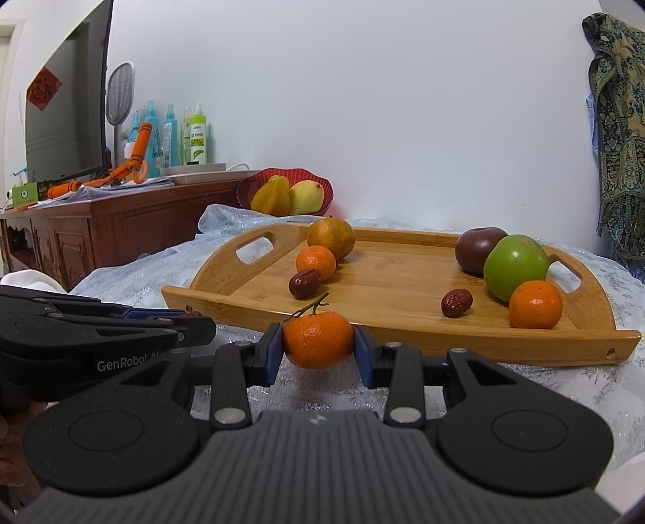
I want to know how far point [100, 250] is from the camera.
Roughly 38.7 cm.
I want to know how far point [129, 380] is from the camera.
Roughly 6.7 cm.
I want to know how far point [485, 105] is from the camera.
Roughly 57.4 cm.
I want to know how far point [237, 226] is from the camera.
Roughly 53.0 cm.
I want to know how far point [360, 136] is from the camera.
Roughly 71.3 cm.
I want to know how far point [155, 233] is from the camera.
Roughly 48.5 cm.
